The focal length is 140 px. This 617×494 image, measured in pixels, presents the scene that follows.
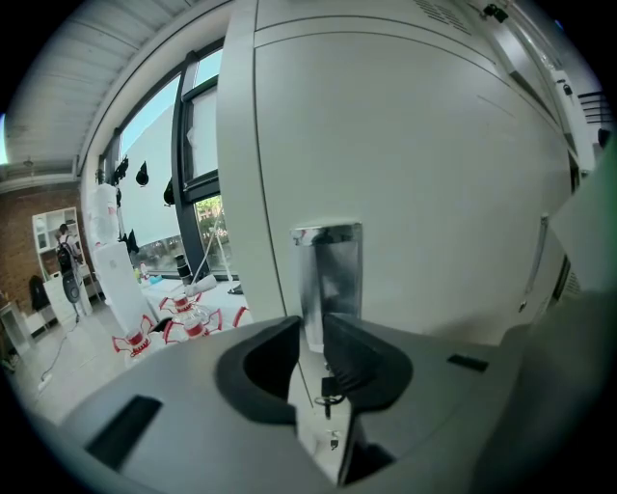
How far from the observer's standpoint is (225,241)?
95.6 centimetres

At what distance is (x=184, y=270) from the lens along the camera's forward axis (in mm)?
902

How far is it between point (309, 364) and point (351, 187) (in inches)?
6.33

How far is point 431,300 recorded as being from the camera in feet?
0.344

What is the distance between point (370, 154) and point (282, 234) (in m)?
0.083

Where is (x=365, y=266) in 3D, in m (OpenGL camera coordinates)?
(0.041, -0.016, -0.103)

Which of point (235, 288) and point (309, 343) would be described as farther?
point (235, 288)

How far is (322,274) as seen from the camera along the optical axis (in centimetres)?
10.2

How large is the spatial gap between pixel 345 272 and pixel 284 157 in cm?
9.3

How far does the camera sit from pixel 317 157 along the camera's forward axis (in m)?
0.089

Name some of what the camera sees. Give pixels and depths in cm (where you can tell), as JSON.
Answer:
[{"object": "key", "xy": [330, 388]}, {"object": "white locker door", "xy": [414, 183], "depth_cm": 8.8}]

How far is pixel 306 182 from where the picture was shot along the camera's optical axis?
9.5cm

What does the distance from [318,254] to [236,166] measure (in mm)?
92

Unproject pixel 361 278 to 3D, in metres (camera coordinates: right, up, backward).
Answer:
(0.038, -0.025, -0.104)

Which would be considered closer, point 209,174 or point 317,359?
point 317,359

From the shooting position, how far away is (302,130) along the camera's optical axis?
0.280ft

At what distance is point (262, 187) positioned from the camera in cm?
9.8

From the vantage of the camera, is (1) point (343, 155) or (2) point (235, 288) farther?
(2) point (235, 288)
